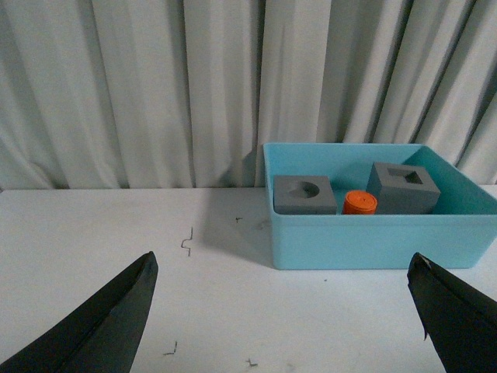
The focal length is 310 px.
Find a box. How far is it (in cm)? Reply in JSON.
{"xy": [373, 237], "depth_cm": 41.0}
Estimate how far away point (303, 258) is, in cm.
43.2
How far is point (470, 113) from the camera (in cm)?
57.6
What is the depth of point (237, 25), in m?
0.470
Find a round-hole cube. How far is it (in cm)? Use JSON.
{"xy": [304, 195], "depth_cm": 47.6}
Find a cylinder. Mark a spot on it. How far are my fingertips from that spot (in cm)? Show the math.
Where the fingertips would meet: pixel (275, 256), depth ≈ 10.2 cm
Cylinder: pixel (361, 202), depth ≈ 46.3 cm
Forward = object depth - fingertip depth = 46.3 - 10.2 = 36.1 cm
Right of the fingertips ≈ 16.0 cm
Down from the fingertips ≈ -0.4 cm
Total distance = sqrt(forward^2 + right^2 + down^2) = sqrt(36.1^2 + 16.0^2 + (-0.4)^2) = 39.5 cm
